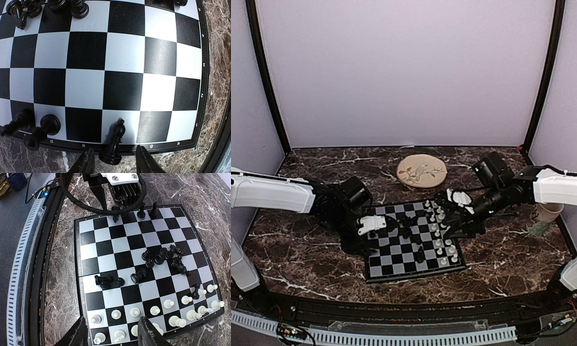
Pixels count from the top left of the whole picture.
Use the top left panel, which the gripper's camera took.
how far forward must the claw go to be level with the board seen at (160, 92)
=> 2.8 centimetres
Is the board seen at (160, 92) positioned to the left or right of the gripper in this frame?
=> right
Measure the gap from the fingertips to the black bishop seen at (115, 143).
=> 0.8 centimetres
